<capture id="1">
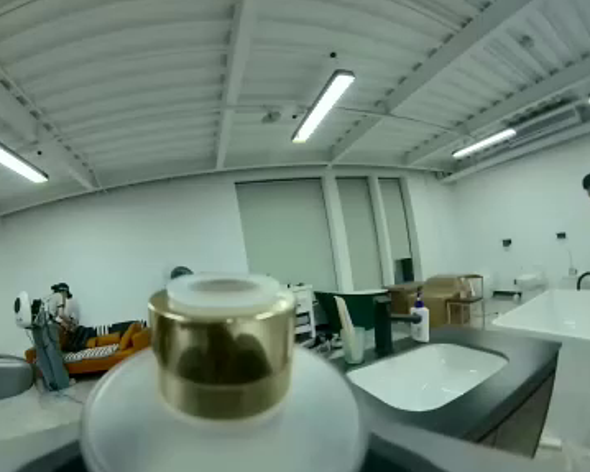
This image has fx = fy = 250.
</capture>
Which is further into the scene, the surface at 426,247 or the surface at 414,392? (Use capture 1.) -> The surface at 426,247.
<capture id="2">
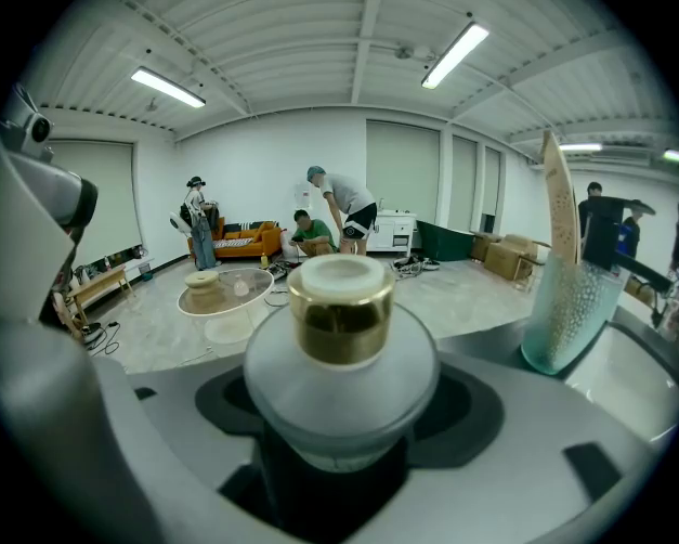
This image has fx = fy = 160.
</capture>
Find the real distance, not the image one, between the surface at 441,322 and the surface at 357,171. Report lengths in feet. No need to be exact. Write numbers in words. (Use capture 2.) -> Eight feet.
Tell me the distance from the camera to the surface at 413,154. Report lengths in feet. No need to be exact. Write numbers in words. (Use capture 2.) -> Eight feet.
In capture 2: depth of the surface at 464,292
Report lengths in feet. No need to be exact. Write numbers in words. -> Five feet.
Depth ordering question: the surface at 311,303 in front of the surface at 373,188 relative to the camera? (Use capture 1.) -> Yes.
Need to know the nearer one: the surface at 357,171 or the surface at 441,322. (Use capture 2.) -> The surface at 441,322.
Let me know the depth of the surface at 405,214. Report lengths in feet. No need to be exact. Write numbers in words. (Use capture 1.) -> Sixteen feet.
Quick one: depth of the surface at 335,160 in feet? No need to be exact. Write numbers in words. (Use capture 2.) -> Eight feet.
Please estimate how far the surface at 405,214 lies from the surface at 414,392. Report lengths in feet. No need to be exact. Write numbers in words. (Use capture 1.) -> Sixteen feet.
